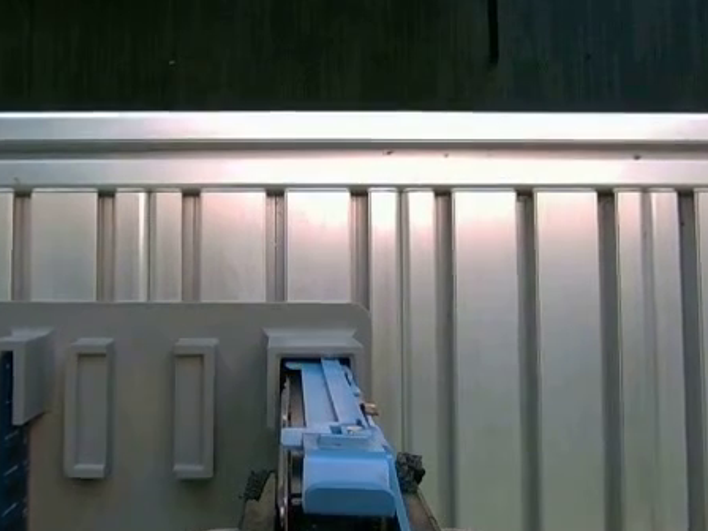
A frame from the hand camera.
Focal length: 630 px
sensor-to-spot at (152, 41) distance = 107.6 cm.
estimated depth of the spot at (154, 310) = 27.7 cm.
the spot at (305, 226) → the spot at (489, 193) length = 8.9 cm.
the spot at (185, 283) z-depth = 28.7 cm.
